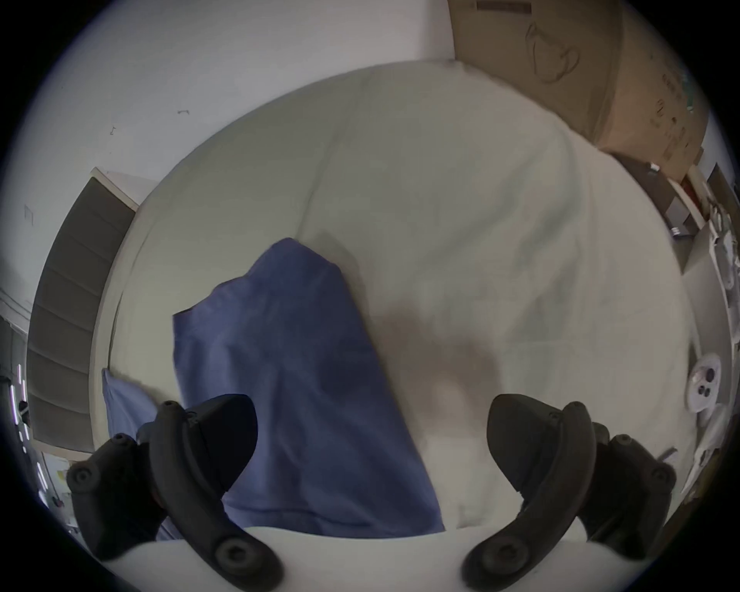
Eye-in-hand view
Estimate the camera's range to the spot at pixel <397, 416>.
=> 94 mm
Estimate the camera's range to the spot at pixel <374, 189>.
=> 153 mm
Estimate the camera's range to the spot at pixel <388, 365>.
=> 105 mm
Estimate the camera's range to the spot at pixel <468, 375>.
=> 94 mm
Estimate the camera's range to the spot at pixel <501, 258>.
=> 111 mm
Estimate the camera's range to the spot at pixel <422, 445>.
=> 87 mm
